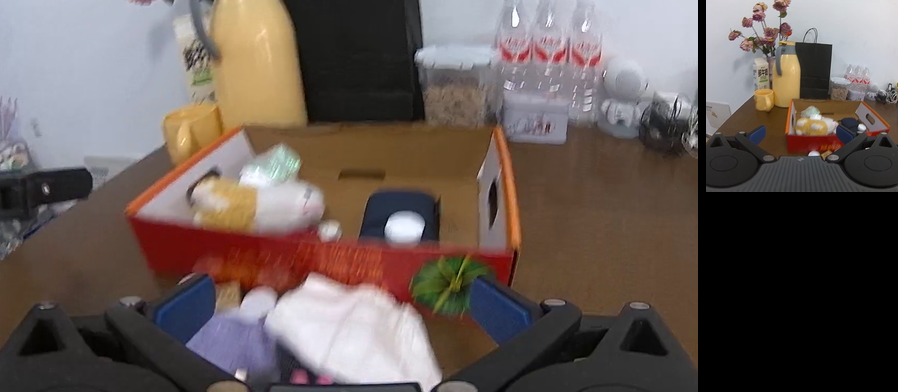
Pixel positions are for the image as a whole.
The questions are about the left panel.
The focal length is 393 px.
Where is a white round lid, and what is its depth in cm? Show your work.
Pixel: (404, 226)
Edge pixels: (385, 226), (424, 228)
Apparent span = √((424 − 385)² + (228 − 226)²) = 39 px
Physical span ≈ 3.1 cm
Depth = focal length × physical span / apparent span = 393 × 3.1 / 39 = 31.2 cm
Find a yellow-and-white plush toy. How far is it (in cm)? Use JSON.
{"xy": [253, 204], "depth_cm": 33.7}
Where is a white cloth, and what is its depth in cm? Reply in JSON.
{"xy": [358, 331], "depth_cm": 23.1}
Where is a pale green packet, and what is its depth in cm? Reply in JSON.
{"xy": [271, 166], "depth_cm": 42.2}
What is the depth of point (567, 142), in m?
0.530
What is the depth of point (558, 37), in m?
0.537
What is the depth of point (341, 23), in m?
0.598
